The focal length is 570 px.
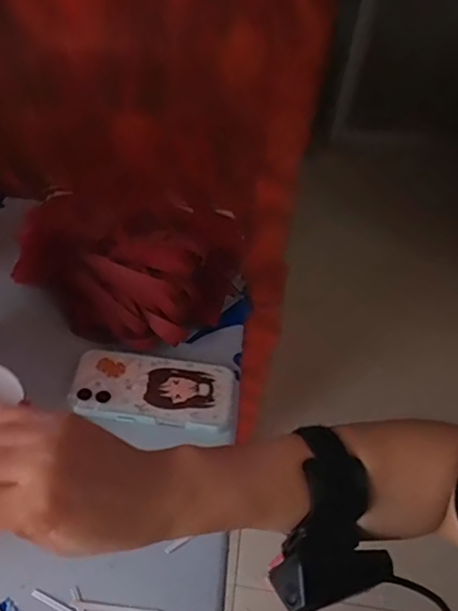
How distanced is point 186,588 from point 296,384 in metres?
1.47

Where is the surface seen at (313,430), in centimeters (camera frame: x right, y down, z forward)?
(5.2, 7.9, 35.4)

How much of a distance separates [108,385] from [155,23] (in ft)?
1.28

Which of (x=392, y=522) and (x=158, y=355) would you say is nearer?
(x=392, y=522)

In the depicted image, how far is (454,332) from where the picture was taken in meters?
1.64

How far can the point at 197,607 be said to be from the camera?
15.38 inches

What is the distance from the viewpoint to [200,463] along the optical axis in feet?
1.00

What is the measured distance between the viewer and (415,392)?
5.557ft

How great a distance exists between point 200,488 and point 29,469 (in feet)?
0.31

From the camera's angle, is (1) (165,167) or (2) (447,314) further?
(2) (447,314)

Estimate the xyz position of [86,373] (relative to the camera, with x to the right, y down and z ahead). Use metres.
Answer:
(-0.136, 0.066, 0.530)

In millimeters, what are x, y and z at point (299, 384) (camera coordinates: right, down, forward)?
(226, 269, 1878)

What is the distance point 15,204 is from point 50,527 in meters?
0.56

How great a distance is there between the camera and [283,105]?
2.245ft

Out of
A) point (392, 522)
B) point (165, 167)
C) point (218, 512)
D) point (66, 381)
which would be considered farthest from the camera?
point (165, 167)

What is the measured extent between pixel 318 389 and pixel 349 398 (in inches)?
4.86

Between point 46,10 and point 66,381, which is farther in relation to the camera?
point 46,10

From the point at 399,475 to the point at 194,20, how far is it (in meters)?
0.52

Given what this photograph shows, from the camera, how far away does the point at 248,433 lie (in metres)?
1.02

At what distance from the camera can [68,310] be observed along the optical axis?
56.7cm

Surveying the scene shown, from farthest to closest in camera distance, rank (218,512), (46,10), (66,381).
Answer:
1. (46,10)
2. (66,381)
3. (218,512)

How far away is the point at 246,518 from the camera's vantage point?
299 millimetres

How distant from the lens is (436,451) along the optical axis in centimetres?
33.7
